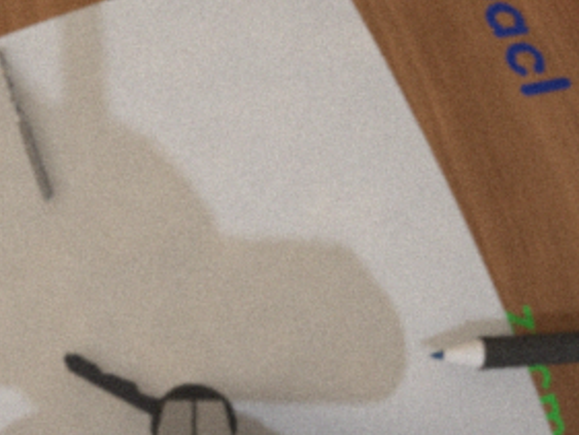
The pen @ (x=565, y=347) sits 18.8 cm from the camera.
Straight-line distance, the key @ (x=149, y=403) to the surface at (x=69, y=184): 7.5 cm.
The estimated depth of the surface at (x=439, y=155) from the camera is 21.8 cm.
Between the surface at (x=439, y=155) and the pen @ (x=565, y=347), the distance is 7.6 cm.
